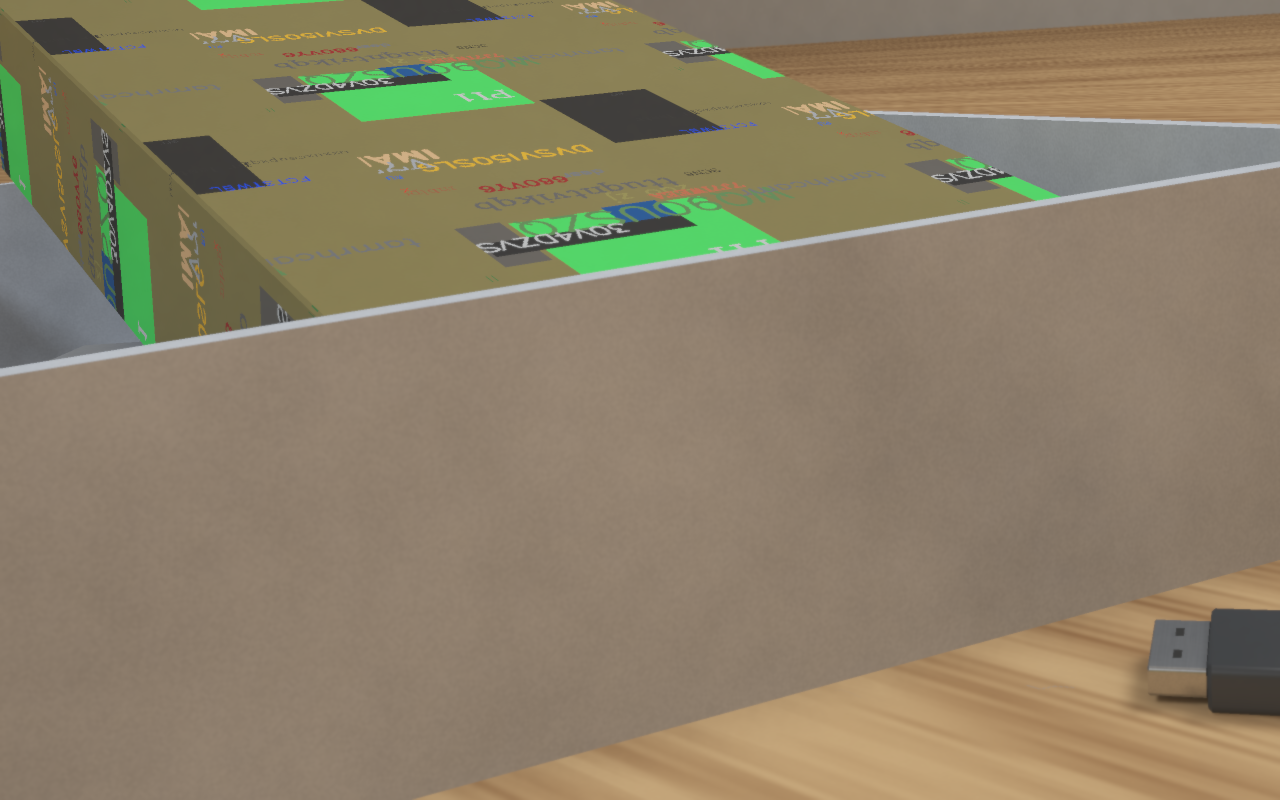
Checking: how far is the plug seen at (1220, 660) from my camera right now?
(1) 26 cm (2) 51 cm
Answer:
1
Compute the depth of pixel (1265, 543) in camera coordinates.
(1) 18 cm (2) 32 cm
Answer:
2
Pixel (707, 491): more than 20 cm from the lens or not?
(1) No (2) Yes
Answer:
2
camera to pixel (1042, 164) distance pls
(1) 21 cm (2) 45 cm (3) 98 cm (4) 215 cm
Answer:
2
